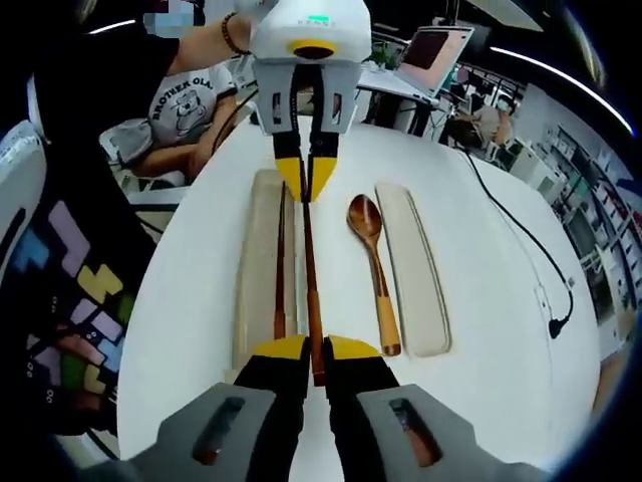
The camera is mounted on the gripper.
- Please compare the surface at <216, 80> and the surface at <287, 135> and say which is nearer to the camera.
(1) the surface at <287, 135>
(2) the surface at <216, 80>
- (1) the surface at <287, 135>
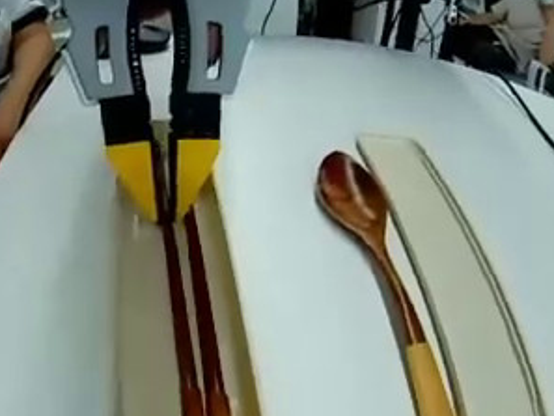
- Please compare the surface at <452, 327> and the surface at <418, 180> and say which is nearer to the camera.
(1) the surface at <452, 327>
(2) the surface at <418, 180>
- (1) the surface at <452, 327>
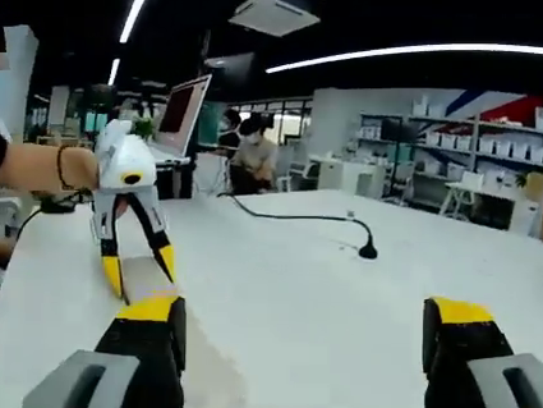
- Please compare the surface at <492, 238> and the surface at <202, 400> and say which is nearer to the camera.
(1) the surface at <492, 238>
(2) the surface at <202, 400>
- (2) the surface at <202, 400>
